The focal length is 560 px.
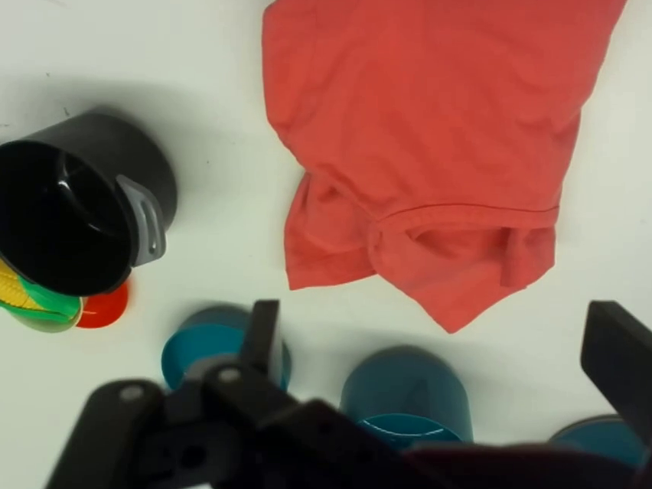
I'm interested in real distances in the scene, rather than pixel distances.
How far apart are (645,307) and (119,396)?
432mm

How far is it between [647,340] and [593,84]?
9.83 inches

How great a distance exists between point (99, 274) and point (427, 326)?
0.856 ft

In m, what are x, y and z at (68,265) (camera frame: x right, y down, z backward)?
(-0.190, 0.016, -0.411)

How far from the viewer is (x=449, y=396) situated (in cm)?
45.1

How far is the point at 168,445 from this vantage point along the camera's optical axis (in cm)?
11.1

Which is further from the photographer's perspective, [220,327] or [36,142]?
[220,327]

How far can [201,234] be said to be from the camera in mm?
458

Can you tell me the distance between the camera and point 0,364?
0.575 meters

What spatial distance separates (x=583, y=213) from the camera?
40.3 centimetres

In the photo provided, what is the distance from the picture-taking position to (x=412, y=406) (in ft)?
1.376

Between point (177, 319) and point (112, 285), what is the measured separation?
0.132 metres

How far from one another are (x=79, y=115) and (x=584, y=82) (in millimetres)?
349

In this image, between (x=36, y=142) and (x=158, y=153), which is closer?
(x=36, y=142)

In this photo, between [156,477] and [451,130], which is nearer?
[156,477]

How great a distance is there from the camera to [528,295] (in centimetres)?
44.1

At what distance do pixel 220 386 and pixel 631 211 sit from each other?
1.225ft

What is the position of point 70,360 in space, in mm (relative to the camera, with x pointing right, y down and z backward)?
(-255, 115, -555)

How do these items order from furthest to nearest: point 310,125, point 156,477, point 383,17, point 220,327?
point 220,327 → point 310,125 → point 383,17 → point 156,477

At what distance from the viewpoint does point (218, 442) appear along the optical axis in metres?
0.115

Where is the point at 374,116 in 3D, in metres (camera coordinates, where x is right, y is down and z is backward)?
(0.031, -0.083, -0.366)

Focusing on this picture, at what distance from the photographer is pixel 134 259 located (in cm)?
37.1

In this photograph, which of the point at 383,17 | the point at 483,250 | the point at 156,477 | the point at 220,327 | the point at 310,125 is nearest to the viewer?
the point at 156,477
